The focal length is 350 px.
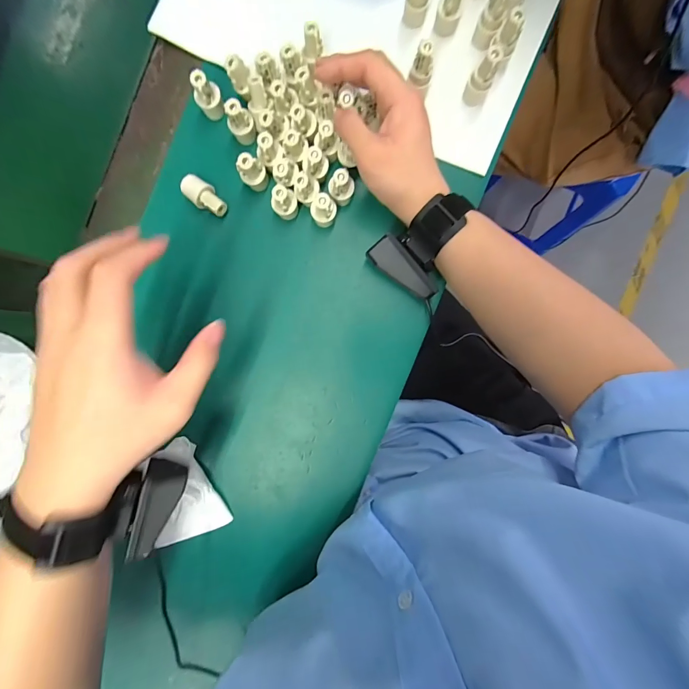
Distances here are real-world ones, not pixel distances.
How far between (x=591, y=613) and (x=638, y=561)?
0.03 meters

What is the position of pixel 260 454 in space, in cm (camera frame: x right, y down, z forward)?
(-8.5, 11.3, 35.6)

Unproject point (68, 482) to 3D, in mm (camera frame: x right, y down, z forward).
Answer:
(-157, 78, 198)

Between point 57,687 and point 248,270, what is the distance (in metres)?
0.33

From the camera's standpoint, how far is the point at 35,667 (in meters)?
0.21

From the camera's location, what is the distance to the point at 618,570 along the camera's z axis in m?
0.16

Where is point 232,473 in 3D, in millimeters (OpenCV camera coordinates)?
(-114, 131, 355)

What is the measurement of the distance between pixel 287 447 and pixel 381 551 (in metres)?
0.14

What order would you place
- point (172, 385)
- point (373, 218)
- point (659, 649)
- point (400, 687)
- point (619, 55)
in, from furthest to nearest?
point (619, 55), point (373, 218), point (172, 385), point (400, 687), point (659, 649)

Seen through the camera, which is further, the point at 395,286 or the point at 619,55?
the point at 619,55

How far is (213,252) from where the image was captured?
35.0cm

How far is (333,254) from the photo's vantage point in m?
0.35

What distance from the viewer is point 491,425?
1.373 ft

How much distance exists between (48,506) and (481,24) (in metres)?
0.50

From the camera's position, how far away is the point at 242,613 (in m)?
0.35

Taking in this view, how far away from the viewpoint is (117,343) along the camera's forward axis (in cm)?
20.0

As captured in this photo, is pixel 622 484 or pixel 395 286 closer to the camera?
pixel 622 484

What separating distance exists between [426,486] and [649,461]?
5.45 inches

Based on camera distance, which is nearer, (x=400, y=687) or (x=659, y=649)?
(x=659, y=649)

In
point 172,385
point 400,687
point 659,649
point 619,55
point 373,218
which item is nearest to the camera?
point 659,649

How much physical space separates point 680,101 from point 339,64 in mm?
479

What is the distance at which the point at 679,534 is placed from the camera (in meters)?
0.15

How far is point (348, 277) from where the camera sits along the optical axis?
35.4 centimetres
